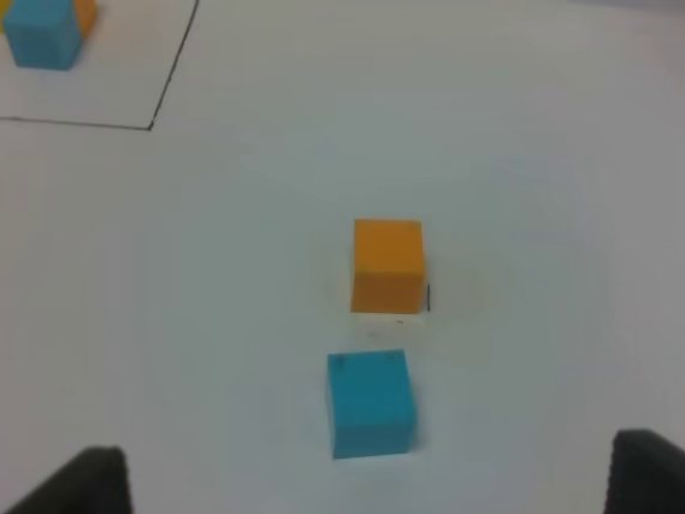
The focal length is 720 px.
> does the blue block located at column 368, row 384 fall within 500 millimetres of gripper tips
Yep
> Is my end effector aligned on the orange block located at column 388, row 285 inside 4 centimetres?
Nope
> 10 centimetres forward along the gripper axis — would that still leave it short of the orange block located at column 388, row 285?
Yep
